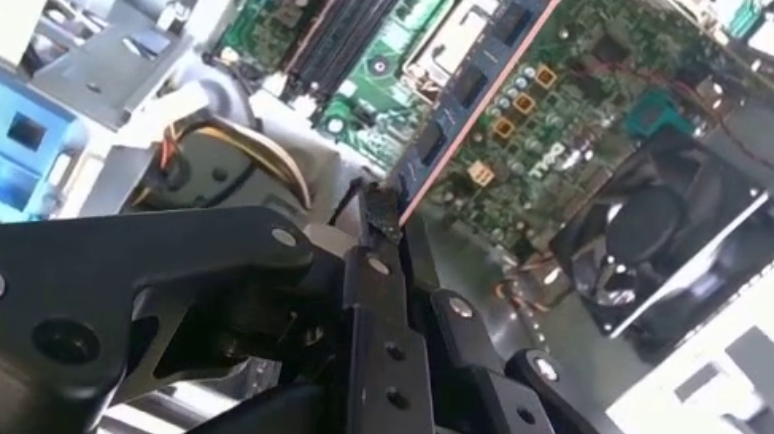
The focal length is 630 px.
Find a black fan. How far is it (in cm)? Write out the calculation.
Position in the image: (681, 228)
Edges: (594, 316), (739, 171)
Apparent span = sqrt((739 - 594)**2 + (316 - 171)**2) = 205 px
Actual span ~ 9.1 cm
Distance from the camera = focal length * actual span / apparent span = 630 * 9.1 / 205 = 28.0 cm
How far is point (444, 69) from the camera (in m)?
0.36
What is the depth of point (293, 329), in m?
0.11
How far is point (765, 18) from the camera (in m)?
0.36
